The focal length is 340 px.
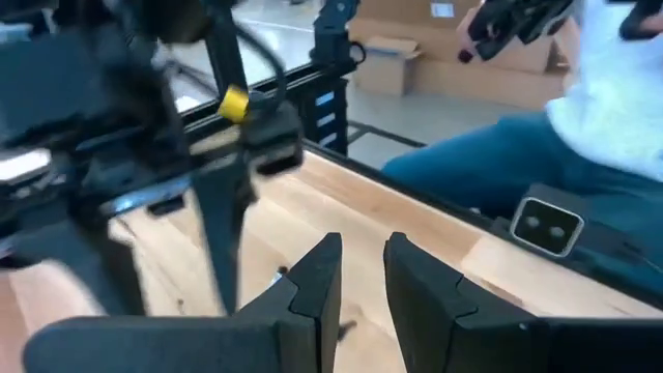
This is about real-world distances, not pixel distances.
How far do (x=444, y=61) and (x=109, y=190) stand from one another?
9.052ft

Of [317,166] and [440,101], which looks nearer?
[317,166]

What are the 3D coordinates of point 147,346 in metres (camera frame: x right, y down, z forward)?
(-0.020, 0.017, 0.035)

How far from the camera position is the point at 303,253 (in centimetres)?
30.3

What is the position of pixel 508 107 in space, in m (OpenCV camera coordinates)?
(1.285, -0.607, 2.461)

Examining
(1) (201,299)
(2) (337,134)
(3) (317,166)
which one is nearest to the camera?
(1) (201,299)

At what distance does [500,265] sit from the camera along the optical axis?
0.280 meters

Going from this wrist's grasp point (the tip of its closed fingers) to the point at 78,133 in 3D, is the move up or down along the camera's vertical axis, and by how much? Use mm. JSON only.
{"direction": "up", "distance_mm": 42}

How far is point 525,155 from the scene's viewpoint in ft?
1.983

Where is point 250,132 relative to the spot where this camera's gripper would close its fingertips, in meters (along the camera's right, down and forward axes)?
(-0.052, -0.048, 0.059)

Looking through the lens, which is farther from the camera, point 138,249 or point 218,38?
point 218,38

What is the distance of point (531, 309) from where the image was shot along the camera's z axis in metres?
0.247

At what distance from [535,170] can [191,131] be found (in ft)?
1.868

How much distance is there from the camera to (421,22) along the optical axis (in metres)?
2.523

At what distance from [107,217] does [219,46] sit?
346 mm

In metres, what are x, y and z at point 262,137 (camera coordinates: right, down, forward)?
(-0.036, -0.026, 0.169)

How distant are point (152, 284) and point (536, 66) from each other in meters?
2.695

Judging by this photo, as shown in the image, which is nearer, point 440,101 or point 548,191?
point 548,191

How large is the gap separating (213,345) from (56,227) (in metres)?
0.162

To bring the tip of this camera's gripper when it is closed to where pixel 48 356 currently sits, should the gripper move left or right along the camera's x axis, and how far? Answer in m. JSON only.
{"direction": "left", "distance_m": 0.041}

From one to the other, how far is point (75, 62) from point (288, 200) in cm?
25.2

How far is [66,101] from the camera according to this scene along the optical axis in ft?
0.397

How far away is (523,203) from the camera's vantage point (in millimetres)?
274

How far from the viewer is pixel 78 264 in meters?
0.155

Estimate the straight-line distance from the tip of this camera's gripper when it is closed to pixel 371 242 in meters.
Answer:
0.202

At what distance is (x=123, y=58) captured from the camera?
0.416ft

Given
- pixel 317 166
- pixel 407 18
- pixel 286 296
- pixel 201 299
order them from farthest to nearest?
pixel 407 18 → pixel 317 166 → pixel 201 299 → pixel 286 296
